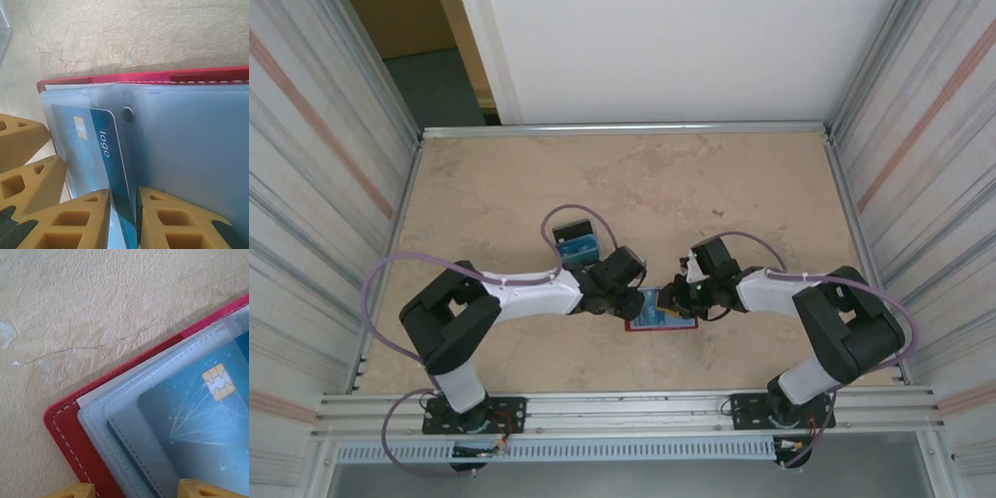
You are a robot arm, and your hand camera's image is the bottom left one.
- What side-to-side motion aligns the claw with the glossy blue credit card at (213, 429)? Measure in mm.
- Right: 27mm.
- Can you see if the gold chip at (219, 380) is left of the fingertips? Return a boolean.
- False
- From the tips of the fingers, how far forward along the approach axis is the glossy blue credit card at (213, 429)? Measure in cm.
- 1.1cm.
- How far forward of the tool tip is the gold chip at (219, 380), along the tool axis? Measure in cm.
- 1.8cm.
